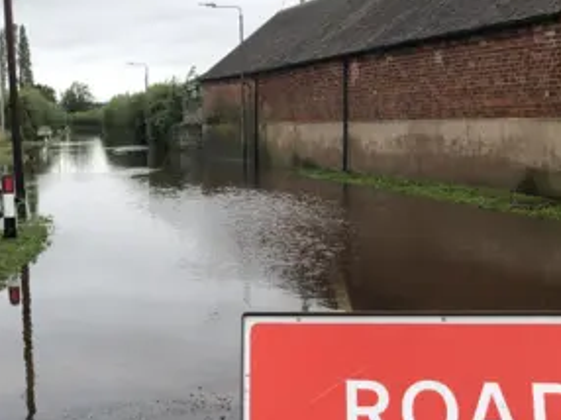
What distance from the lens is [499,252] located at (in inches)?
478

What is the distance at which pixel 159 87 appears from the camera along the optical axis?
59666 millimetres

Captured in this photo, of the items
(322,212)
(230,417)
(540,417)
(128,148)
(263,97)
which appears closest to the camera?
(540,417)

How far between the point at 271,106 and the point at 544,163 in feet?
60.7

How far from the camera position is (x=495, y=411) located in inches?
109

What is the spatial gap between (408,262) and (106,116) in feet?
226

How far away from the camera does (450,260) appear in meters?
11.6

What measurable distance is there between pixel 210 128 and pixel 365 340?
138 ft

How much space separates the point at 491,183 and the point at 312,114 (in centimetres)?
1178

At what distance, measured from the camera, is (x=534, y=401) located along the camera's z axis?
9.10 ft

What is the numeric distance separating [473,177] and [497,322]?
1962 centimetres

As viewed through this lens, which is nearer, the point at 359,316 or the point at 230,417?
the point at 359,316

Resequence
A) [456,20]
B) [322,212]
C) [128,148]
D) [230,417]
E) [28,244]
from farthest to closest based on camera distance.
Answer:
[128,148]
[456,20]
[322,212]
[28,244]
[230,417]

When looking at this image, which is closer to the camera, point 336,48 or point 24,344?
point 24,344

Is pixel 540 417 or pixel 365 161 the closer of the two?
pixel 540 417

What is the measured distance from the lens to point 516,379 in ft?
9.18

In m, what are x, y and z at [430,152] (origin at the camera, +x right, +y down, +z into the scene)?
(3.64, -1.40, 24.00)

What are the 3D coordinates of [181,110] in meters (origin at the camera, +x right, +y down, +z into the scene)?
(-5.82, -5.78, 54.90)

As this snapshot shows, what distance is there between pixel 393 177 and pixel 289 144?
30.1 feet

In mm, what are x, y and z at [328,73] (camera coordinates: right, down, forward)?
(1478, -4354, 30989)

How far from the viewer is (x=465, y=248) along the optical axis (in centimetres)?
1257

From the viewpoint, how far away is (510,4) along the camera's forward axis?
21.7 metres

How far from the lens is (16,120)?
679 inches
